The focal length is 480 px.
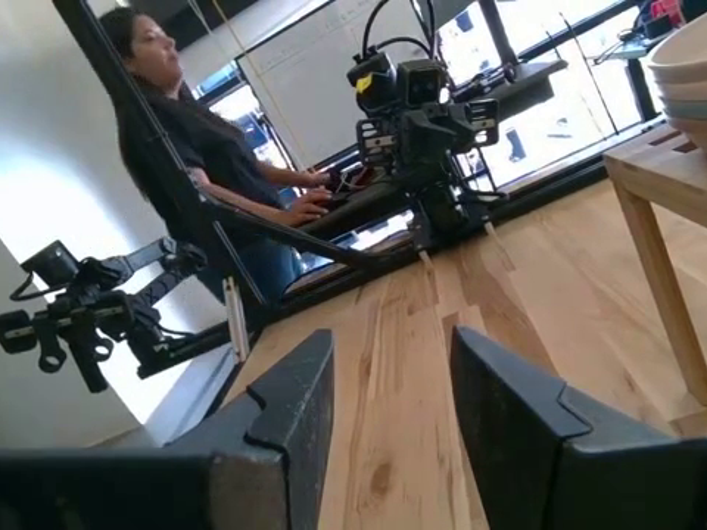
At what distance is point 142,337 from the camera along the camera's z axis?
887mm

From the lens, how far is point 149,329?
890 millimetres

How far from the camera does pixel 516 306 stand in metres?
0.502

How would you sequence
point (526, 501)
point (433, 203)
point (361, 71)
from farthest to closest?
point (433, 203) → point (361, 71) → point (526, 501)

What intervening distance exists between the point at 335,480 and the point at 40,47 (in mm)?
3567

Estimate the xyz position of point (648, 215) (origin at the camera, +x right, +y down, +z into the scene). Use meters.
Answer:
(0.158, -0.026, 0.256)

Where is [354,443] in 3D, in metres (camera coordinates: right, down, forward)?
(0.001, 0.161, 0.428)

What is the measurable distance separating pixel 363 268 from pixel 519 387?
72.0 cm

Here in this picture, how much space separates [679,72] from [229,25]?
3.680m

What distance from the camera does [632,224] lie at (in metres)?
0.266

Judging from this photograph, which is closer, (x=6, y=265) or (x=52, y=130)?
(x=6, y=265)

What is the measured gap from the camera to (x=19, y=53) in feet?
9.280

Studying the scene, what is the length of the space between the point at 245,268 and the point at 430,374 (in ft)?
1.523

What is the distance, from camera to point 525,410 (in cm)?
6.9

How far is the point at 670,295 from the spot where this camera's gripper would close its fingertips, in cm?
23.6

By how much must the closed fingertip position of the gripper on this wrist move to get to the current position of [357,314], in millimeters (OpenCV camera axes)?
(-4, 53, 586)

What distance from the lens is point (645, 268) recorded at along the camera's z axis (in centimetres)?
27.7

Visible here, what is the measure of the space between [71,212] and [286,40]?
1.807 metres

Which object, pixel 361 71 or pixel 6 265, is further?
pixel 6 265

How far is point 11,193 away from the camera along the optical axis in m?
2.599

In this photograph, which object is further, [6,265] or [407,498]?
[6,265]

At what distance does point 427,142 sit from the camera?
0.561 m

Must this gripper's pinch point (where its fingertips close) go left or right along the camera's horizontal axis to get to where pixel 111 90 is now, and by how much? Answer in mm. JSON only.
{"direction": "left", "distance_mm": 377}

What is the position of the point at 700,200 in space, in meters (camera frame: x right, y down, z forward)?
(0.129, -0.024, 0.177)

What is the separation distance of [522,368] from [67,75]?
3739 mm

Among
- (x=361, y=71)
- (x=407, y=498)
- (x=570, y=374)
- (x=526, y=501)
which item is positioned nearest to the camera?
(x=526, y=501)

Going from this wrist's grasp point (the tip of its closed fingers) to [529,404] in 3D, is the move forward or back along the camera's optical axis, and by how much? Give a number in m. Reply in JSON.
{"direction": "back", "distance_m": 0.040}
